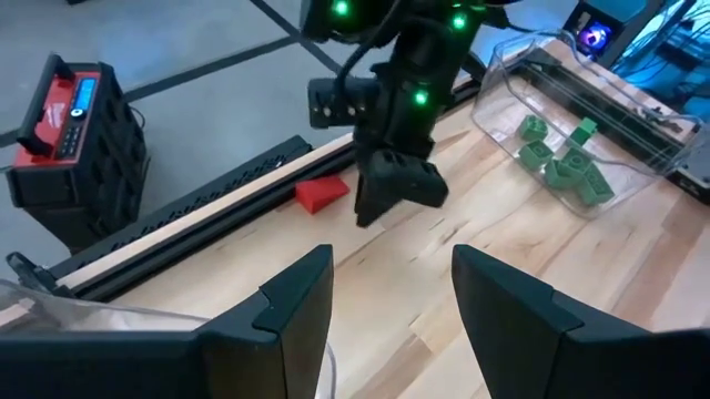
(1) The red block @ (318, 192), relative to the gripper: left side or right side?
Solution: left
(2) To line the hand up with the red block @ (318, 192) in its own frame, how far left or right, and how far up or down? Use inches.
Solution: 2.2 in to the left, 2.8 in down
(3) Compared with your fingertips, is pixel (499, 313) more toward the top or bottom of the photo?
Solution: bottom
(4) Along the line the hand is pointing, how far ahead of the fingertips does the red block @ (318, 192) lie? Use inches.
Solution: 11.2 in
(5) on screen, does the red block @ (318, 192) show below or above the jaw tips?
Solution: above
